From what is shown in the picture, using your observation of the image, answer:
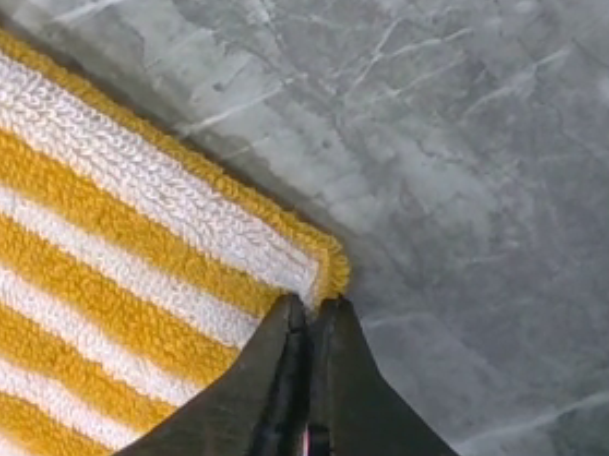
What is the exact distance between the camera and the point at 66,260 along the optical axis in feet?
0.472

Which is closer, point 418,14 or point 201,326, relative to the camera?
point 418,14

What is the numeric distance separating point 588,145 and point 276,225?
0.169 ft

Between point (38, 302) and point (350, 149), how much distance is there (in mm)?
59

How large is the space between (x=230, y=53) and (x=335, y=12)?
0.057 ft

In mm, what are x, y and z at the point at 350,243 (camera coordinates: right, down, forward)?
(8, 3, 145)

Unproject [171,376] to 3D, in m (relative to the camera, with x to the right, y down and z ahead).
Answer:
(-0.023, 0.026, 0.153)

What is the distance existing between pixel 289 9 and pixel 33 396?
0.082 meters

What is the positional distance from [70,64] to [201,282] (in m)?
0.041

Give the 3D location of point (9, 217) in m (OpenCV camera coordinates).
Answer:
(-0.048, -0.002, 0.141)

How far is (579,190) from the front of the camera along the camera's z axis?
137 mm

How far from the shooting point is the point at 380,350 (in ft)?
0.509

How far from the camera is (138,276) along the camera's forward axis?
145 mm

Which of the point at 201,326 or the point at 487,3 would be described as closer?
the point at 487,3

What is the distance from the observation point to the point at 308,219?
14.4 cm

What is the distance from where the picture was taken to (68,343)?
15.1 centimetres

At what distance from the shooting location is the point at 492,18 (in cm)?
12.5

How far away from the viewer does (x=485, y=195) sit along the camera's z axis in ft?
0.456

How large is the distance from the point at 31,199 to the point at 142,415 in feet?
0.145

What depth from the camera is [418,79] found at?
131mm
